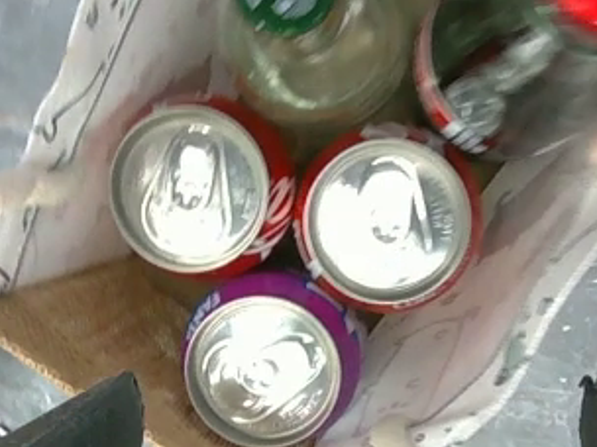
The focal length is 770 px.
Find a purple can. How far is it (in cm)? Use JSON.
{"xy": [271, 347], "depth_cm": 26.0}
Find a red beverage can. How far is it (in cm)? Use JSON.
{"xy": [201, 167], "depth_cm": 25.2}
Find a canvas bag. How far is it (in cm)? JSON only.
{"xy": [57, 289], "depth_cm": 26.8}
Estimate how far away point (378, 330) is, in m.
0.346
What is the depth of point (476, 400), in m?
0.227
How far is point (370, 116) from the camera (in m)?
0.262
